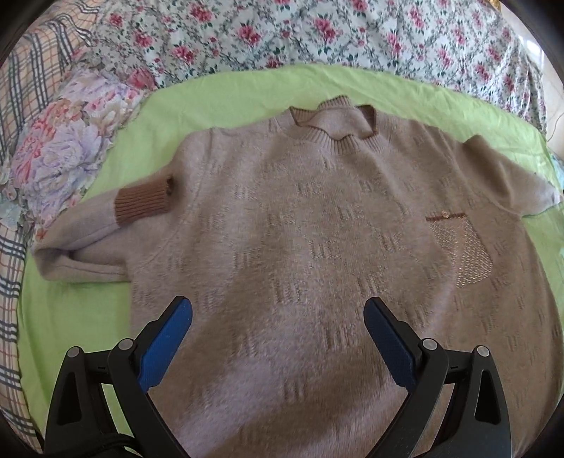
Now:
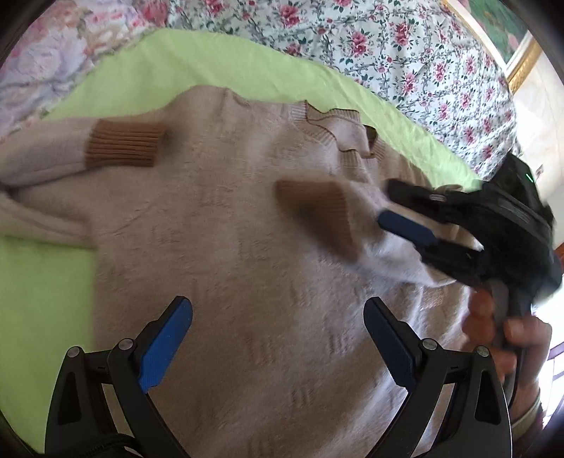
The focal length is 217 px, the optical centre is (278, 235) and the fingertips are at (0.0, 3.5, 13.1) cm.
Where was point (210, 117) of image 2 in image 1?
[203, 158]
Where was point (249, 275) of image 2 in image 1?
[242, 282]
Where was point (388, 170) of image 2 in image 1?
[400, 140]
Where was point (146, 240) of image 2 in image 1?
[164, 268]
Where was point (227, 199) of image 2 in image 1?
[221, 223]
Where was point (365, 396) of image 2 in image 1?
[371, 395]
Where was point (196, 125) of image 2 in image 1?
[192, 169]
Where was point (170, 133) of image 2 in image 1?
[175, 182]
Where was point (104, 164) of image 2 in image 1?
[132, 219]
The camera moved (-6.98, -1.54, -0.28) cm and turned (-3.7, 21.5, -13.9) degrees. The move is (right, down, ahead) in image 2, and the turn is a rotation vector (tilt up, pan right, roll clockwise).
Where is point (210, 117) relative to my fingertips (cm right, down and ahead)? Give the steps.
In image 1: (203, 158)
Lens distortion: large, but it mostly cancels out here
Corrected for the turn = (203, 158) rotated by (3.7, -21.5, 13.9) degrees = (120, 91)
Parallax in x = 120 - 210 = -90 px
Pixels from centre = 120 - 278 = -158 px
Depth = (focal length * move right - pixels from centre * move ahead) / parallax = (217 * (-6.98) - (-158) * (-0.28)) / (-90) = (-1514.66 - 44.24) / (-90) = -1558.9 / (-90) = 17.3 cm
Right of the camera: about -6.3 cm
Down from the camera: about -11.1 cm
From the fingertips = (right, down, depth) - fingertips = (-6.3, -11.1, 17.3) - (0.0, 3.5, 13.1) = (-6.3, -14.6, 4.2) cm
Between the fingers? no
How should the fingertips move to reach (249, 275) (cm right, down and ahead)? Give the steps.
In image 1: (242, 282)
Lens distortion: small
Corrected for the turn = (242, 282) rotated by (3.7, -21.5, 13.9) degrees = (139, 251)
Parallax in x = 139 - 249 = -110 px
Pixels from centre = 139 - 278 = -139 px
Depth = (focal length * move right - pixels from centre * move ahead) / parallax = (217 * (-6.98) - (-139) * (-0.28)) / (-110) = (-1514.66 - 38.92) / (-110) = -1553.58 / (-110) = 14.1 cm
Right of the camera = (x - centre x) * depth / focal length = (249 - 278) * 14.1 / 217 = -1.9 cm
Down from the camera = (y - centre y) * depth / focal length = (275 - 235) * 14.1 / 217 = 2.6 cm
From the fingertips = (right, down, depth) - fingertips = (-1.9, 2.6, 14.1) - (0.0, 3.5, 13.1) = (-1.9, -0.9, 1.0) cm
Between the fingers? maybe
